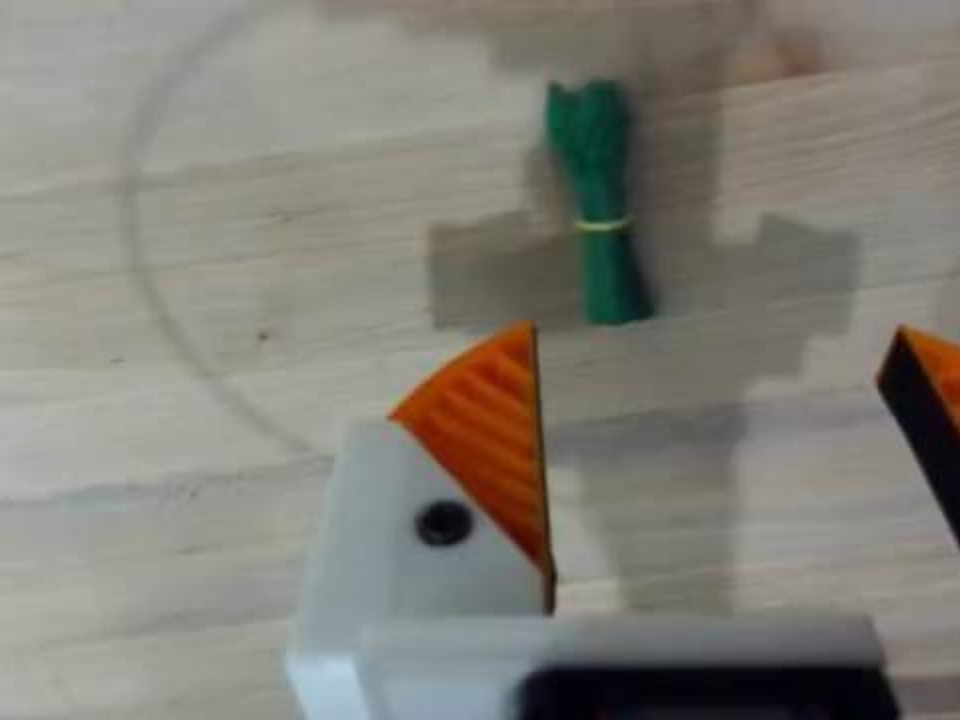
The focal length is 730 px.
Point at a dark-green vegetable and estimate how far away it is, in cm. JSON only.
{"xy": [597, 201], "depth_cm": 29.2}
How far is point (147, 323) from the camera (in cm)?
31.6
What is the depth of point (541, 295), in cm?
31.6
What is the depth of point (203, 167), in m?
0.30
